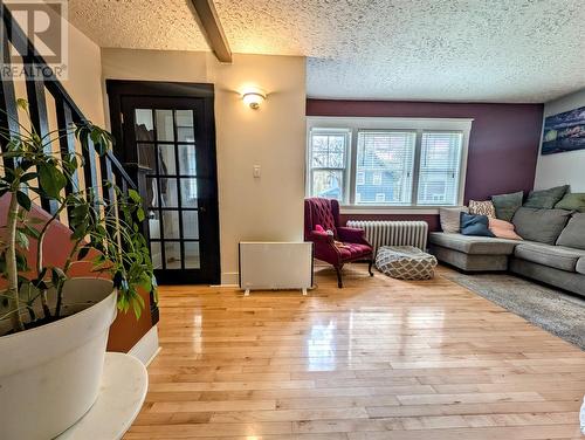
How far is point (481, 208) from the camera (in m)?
3.879
